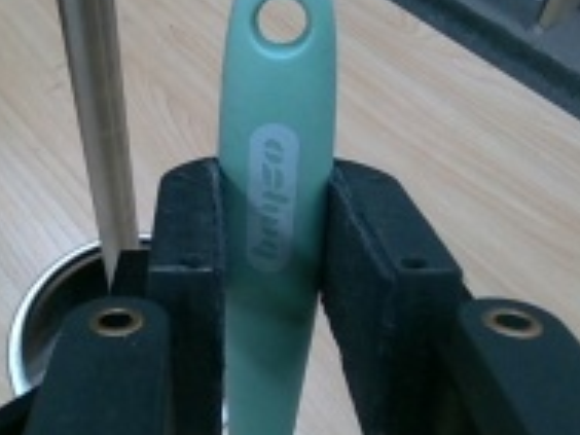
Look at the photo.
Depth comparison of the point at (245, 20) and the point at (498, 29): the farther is the point at (498, 29).
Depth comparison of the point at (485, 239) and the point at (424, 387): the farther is the point at (485, 239).
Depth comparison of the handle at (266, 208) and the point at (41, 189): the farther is the point at (41, 189).
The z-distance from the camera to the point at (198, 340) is 0.077m.
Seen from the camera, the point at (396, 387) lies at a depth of 0.081m.
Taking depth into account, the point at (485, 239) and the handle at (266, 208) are 0.385m apart.
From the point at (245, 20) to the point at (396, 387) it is 0.051m.
